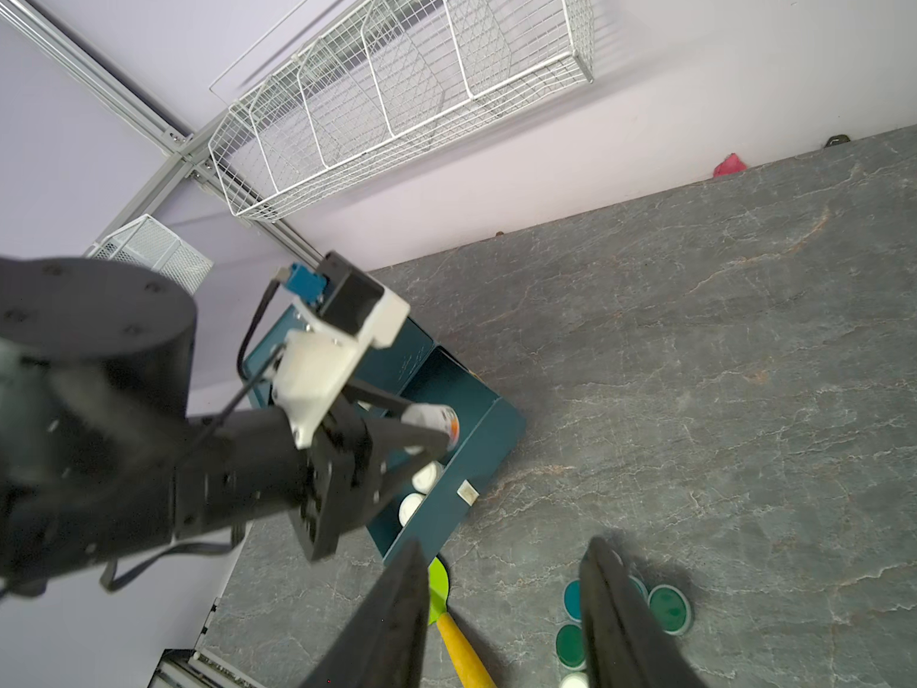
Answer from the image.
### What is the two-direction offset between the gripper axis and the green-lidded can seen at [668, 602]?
14.3 centimeters right / 25.3 centimeters down

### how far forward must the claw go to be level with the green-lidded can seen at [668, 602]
approximately 14.9 centimeters

